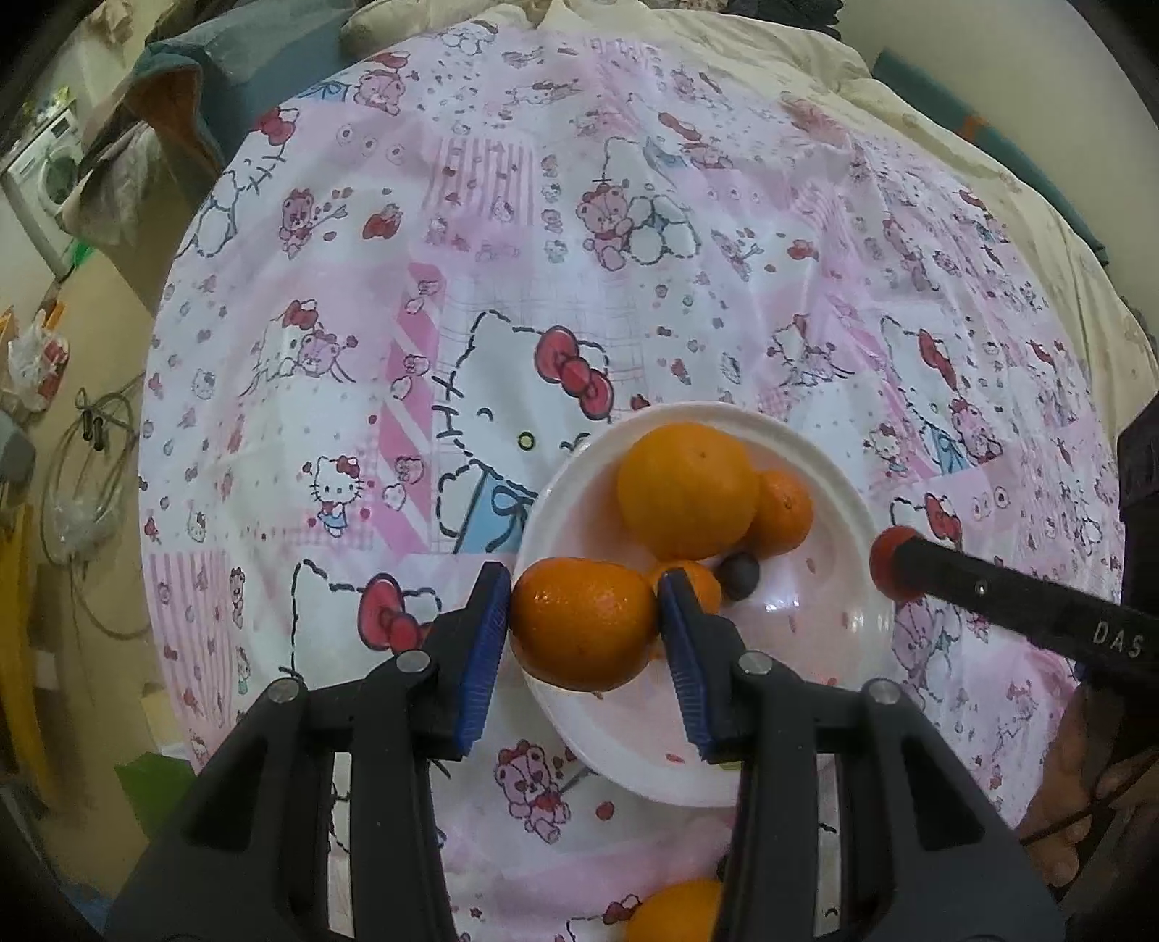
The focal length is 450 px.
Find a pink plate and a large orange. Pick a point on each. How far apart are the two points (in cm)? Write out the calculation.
Pink plate: at (815, 609), depth ≈ 21.1 cm
Large orange: at (686, 482), depth ≈ 17.8 cm
Difference in the image plane ≈ 11.1 cm
Depth difference = 21.1 - 17.8 = 3.3 cm
Straight-line distance = √(difference in the image plane² + depth difference²) = √(11.1² + 3.3²) = 11.6 cm
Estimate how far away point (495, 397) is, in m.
0.22
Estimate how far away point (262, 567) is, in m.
0.16
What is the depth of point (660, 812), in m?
0.16
